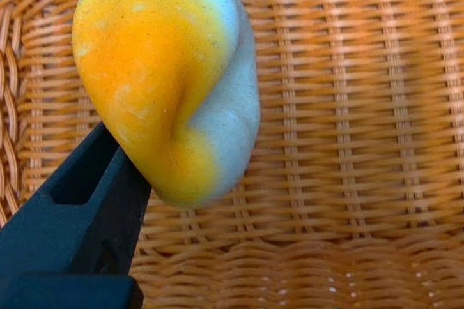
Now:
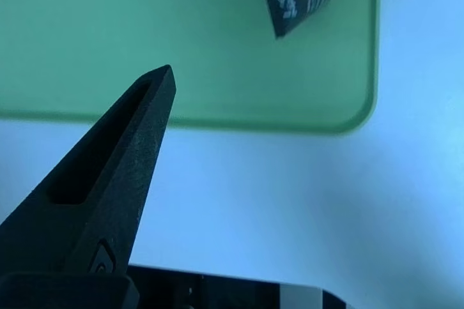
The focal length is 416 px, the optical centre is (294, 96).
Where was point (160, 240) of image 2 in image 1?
out of view
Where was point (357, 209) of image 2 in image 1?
out of view
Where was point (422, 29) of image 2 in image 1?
out of view
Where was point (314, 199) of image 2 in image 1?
out of view
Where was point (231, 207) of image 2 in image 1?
out of view
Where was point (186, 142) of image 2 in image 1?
out of view
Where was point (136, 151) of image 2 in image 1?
on the gripper
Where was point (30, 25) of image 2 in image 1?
out of view
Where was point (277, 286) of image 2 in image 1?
out of view
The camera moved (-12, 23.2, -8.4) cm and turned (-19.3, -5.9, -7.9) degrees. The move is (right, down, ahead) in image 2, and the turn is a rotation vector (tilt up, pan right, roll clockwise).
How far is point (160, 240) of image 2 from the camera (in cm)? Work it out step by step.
Match in image 1: out of view, so can't triangulate
Estimated depth ≈ 39.0 cm
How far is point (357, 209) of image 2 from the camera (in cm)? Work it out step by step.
Match in image 1: out of view, so can't triangulate
Estimated depth ≈ 34.7 cm
